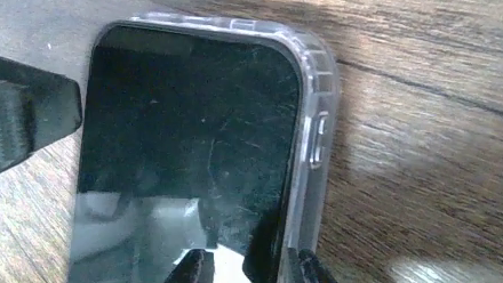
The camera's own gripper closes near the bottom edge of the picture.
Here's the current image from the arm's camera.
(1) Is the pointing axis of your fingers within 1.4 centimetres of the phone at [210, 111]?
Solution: no
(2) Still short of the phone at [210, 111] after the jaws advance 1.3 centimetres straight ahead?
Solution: yes
